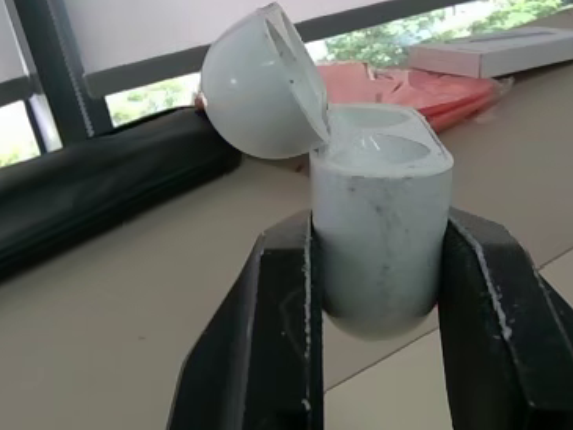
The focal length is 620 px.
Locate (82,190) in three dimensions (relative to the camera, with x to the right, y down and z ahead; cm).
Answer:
(-13.2, -1.6, 41.0)

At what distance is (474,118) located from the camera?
481mm

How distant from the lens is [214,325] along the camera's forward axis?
7.2cm

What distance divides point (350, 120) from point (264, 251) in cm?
2.6

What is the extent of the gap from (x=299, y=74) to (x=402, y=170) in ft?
0.063

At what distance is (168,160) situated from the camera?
1.431 ft

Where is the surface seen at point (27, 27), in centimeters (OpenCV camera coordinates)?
(-27.3, -19.9, 65.9)

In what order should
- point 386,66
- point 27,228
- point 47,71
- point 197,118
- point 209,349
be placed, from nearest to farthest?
1. point 209,349
2. point 27,228
3. point 197,118
4. point 386,66
5. point 47,71

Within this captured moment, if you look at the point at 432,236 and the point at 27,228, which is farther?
the point at 27,228

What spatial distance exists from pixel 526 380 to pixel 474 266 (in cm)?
1.8

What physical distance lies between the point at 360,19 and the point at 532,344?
0.789 m

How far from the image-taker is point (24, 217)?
0.391 m

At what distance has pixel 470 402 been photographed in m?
0.072

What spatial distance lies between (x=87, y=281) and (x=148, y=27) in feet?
1.393

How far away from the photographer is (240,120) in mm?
83

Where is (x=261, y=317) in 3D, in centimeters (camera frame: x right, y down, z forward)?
(-0.3, 1.1, 6.9)

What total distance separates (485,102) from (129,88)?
40.2cm

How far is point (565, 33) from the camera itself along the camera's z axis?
567 mm

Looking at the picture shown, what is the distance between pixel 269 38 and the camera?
81mm

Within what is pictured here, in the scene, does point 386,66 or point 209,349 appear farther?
point 386,66

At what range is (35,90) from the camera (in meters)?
0.731

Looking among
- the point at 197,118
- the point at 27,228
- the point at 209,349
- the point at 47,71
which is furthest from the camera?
the point at 47,71
